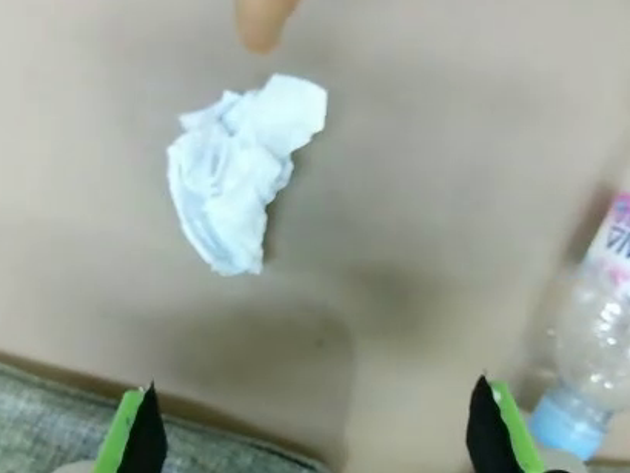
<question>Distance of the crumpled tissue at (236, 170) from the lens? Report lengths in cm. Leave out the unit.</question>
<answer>17.4</answer>
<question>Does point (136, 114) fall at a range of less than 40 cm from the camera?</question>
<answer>Yes.</answer>
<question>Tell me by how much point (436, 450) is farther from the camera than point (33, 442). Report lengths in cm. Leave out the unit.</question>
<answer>5.8</answer>
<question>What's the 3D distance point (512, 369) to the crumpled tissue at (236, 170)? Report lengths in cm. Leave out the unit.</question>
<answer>14.3</answer>
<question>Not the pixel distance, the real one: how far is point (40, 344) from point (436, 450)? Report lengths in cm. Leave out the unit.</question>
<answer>17.7</answer>
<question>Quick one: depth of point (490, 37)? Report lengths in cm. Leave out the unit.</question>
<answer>20.5</answer>
